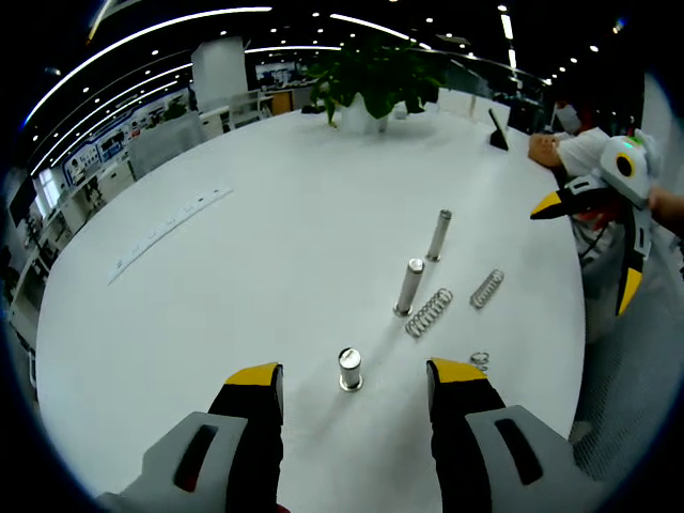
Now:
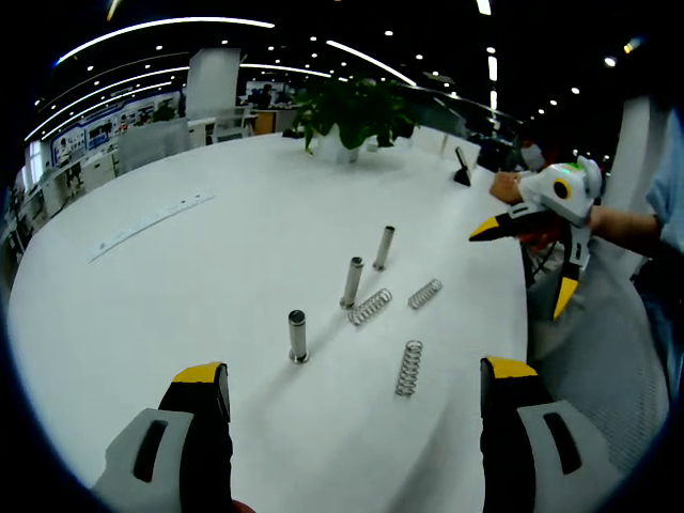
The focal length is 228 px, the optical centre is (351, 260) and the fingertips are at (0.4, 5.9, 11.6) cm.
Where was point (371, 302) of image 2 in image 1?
[430, 308]
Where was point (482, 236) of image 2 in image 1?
[544, 214]
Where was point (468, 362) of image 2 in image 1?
[534, 371]
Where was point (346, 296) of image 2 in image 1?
[402, 302]
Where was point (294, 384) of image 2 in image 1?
[348, 414]
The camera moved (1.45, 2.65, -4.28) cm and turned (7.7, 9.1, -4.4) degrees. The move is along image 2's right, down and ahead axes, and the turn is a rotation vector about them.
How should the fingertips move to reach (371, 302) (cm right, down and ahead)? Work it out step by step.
In image 1: (430, 308)
Lens distortion: small
Without the rotation = (430, 308) rotated by (-7.7, -9.1, 4.4) degrees = (388, 343)
Disparity in y = 343 - 302 = 41 px
Pixels from centre = 343 - 260 = 83 px
Depth = (focal length × move down - pixels from centre × move ahead) / disparity = (228 × 2.65 - 83 × (-4.28)) / 41 = (604.2 - (-355.24)) / 41 = 959.44 / 41 = 23.4 cm
Right of the camera ≈ 2.1 cm
Down from the camera ≈ 4.5 cm
From the fingertips = (right, down, depth) - fingertips = (2.1, 4.5, 23.4) - (0.4, 5.9, 11.6) = (1.7, -1.4, 11.8) cm
Between the fingers? no
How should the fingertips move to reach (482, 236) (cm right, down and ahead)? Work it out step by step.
In image 1: (544, 214)
Lens distortion: too large to triangulate
Depth by eye ≈ 27.9 cm
Right of the camera ≈ 18.3 cm
Down from the camera ≈ -3.3 cm
From the fingertips = (right, down, depth) - fingertips = (18.3, -3.3, 27.9) - (0.4, 5.9, 11.6) = (17.9, -9.2, 16.3) cm
Between the fingers? no
